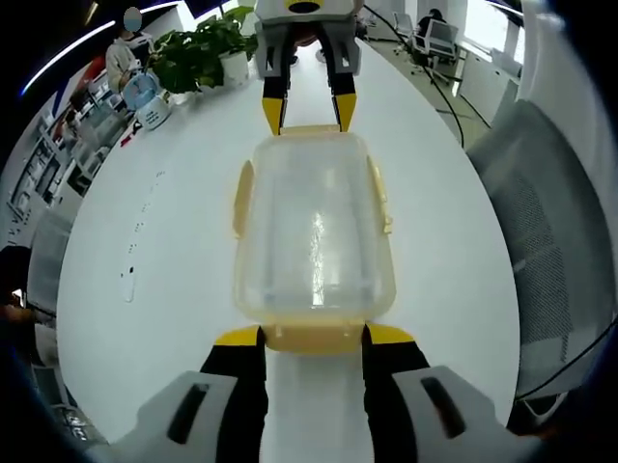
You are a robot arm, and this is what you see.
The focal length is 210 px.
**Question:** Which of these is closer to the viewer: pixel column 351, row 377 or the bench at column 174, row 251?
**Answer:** pixel column 351, row 377

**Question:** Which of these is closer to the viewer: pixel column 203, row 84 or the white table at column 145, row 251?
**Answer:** white table at column 145, row 251

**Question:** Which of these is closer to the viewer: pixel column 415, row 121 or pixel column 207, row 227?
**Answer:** pixel column 207, row 227

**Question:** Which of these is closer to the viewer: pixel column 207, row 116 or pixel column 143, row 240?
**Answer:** pixel column 143, row 240

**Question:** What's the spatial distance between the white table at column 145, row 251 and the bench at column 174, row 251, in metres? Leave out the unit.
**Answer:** 0.08

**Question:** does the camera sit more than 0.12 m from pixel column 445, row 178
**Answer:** yes

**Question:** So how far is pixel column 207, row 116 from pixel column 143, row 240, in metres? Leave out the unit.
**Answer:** 0.34

